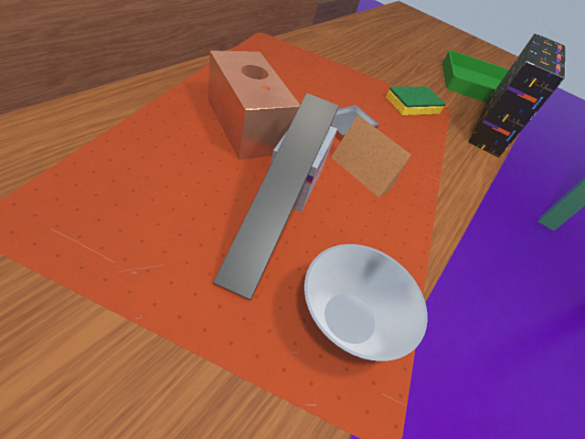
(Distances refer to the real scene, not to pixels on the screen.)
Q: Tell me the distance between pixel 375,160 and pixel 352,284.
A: About 7.9 in
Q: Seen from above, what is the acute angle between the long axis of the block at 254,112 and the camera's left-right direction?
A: About 65°
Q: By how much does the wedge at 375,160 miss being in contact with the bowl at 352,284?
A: About 5.9 in
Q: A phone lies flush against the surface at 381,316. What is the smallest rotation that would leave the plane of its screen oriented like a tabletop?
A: About 53°
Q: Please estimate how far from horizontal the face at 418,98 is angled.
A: About 0°
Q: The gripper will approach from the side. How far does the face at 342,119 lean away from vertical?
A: About 89°
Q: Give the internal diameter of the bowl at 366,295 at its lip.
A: About 4.5 in
